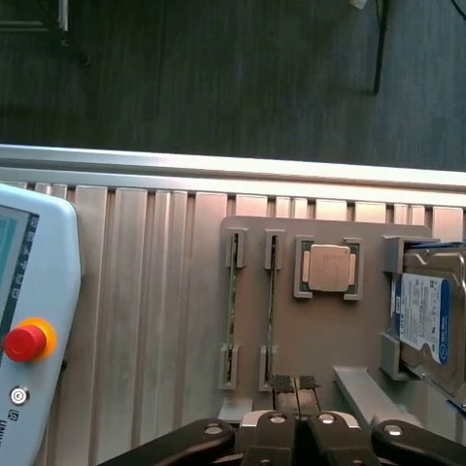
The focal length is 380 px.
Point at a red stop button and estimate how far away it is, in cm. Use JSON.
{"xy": [25, 342], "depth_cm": 31.2}
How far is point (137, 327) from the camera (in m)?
0.372
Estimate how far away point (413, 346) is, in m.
0.310
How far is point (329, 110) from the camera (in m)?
1.254
